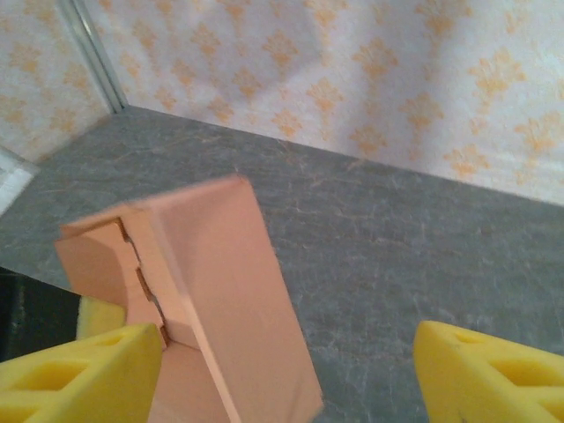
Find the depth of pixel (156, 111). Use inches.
29.3
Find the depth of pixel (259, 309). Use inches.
5.3
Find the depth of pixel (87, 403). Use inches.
2.4
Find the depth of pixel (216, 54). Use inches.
22.4
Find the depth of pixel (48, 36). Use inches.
24.7
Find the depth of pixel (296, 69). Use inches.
20.3
